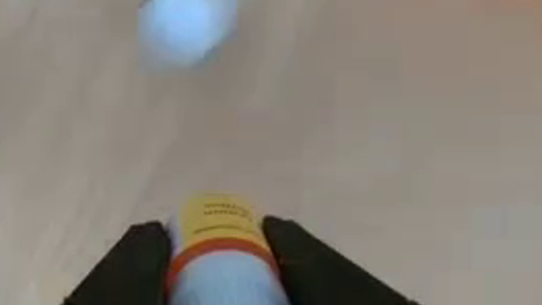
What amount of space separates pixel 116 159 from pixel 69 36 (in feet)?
0.12

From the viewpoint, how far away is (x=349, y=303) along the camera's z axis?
0.254 feet

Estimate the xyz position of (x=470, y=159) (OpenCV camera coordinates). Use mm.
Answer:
(53, 2, 196)

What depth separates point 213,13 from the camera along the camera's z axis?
0.17 metres

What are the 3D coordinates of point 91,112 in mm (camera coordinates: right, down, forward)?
(-48, -11, 173)

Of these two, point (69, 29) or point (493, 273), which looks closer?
point (69, 29)

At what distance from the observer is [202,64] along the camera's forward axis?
0.579ft

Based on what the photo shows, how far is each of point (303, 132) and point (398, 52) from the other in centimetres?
3.3

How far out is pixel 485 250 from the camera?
20.3cm

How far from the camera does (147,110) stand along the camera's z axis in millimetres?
176

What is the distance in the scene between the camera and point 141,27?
171 millimetres

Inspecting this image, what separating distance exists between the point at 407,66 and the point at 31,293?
120mm

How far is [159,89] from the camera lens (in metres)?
0.18

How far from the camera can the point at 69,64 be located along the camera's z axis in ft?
0.56

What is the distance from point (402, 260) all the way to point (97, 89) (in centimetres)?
9.8

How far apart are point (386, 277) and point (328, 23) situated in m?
0.07

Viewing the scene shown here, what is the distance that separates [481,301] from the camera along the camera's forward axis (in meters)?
0.21

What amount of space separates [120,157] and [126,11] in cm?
3.9

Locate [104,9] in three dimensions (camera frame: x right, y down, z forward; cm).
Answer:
(-4.4, -3.8, 16.9)
